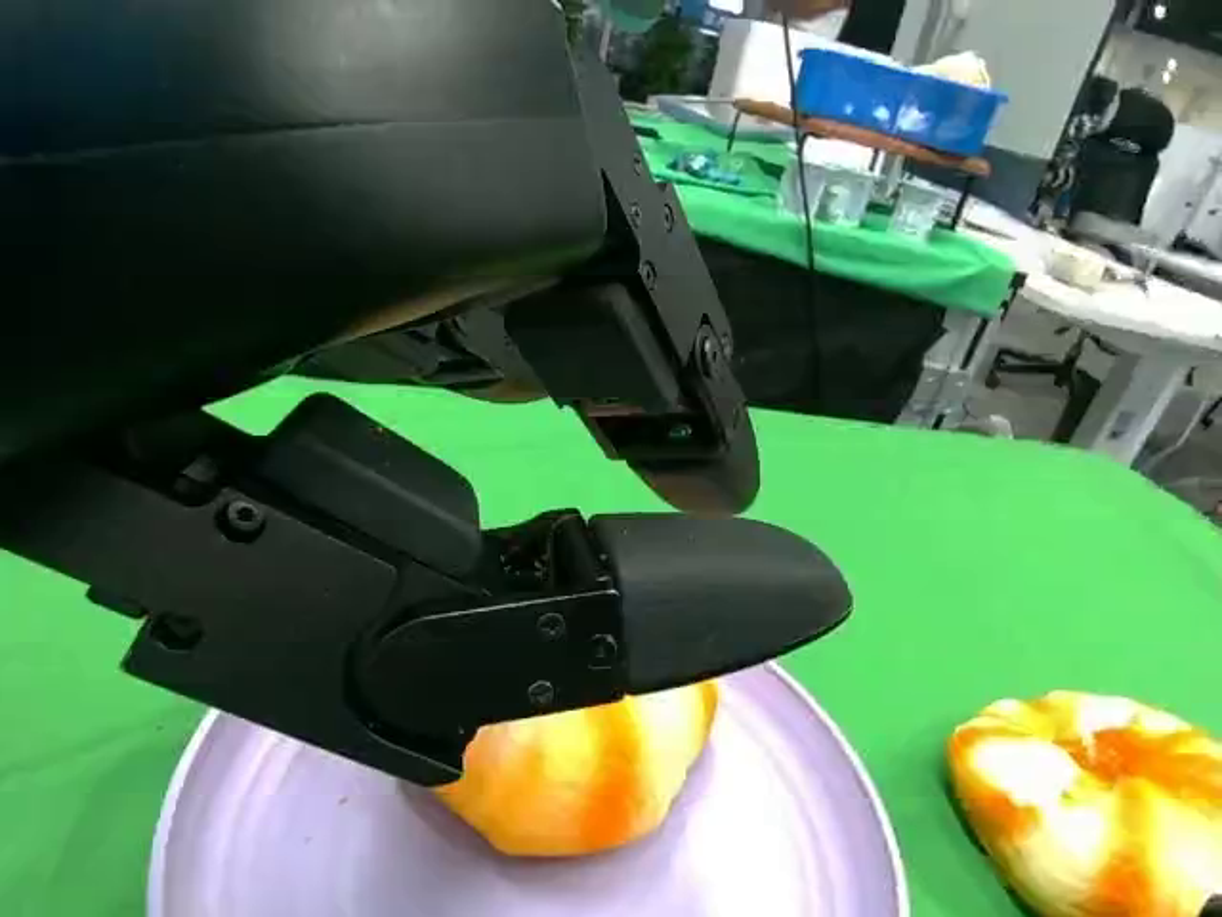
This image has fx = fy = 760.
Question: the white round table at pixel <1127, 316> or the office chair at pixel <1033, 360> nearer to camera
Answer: The white round table is the nearer one.

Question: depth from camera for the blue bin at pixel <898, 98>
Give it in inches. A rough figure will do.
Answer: I'd estimate 34 in.

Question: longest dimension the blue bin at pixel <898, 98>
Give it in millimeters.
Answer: 234 mm or so.

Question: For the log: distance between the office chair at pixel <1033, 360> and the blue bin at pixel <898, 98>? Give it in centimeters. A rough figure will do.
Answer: I'd say 257 cm.

